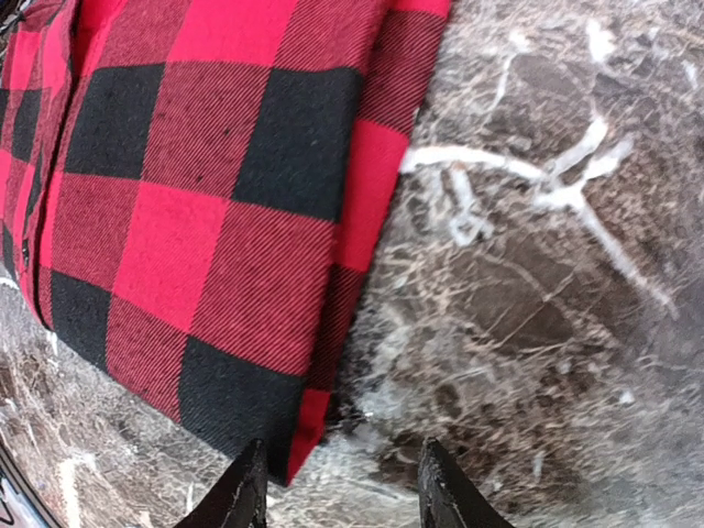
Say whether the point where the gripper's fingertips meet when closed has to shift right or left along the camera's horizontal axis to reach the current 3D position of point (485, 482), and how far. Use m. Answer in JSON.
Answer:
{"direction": "right", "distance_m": 0.042}

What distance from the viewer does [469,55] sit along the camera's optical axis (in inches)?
3.64

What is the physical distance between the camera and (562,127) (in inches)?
3.31

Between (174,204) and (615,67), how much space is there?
0.451ft

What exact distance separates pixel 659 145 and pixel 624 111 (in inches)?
0.54

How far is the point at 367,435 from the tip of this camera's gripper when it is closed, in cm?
1.5

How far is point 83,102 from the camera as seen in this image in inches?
4.35

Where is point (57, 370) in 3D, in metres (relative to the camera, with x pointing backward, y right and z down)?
(-0.179, -0.174, 0.064)

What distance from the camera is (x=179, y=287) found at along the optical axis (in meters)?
0.106

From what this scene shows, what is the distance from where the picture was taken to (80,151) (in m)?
0.112

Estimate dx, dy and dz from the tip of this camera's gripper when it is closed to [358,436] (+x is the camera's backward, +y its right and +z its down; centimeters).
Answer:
(-1.5, 0.5, 0.1)

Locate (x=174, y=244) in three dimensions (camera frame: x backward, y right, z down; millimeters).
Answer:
(-108, -52, -6)

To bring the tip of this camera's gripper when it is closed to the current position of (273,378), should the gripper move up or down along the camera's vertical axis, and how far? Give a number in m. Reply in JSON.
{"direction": "up", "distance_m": 0.022}

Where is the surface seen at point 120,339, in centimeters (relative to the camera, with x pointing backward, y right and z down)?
(-11.4, -7.7, 2.6)

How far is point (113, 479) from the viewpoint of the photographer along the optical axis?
0.163m

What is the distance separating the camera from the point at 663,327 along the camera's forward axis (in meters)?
0.075

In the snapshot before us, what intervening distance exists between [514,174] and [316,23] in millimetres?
68

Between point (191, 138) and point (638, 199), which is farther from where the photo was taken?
point (191, 138)

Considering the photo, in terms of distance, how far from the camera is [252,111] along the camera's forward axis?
98mm

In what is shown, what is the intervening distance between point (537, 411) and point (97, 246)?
153 millimetres

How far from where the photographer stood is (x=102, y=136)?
11.1cm

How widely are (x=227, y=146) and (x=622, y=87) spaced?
4.50 inches

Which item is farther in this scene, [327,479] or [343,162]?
[327,479]

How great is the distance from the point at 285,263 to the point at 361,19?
6.9cm
